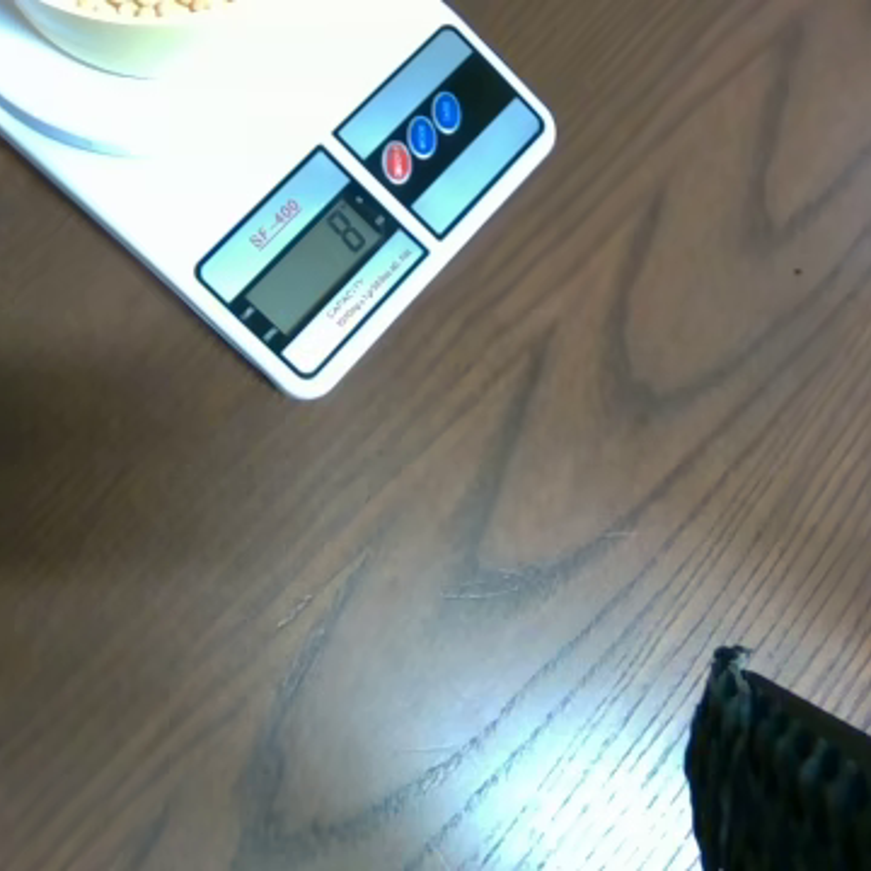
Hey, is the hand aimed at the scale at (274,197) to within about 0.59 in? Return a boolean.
False
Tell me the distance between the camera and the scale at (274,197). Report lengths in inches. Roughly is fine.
11 in.
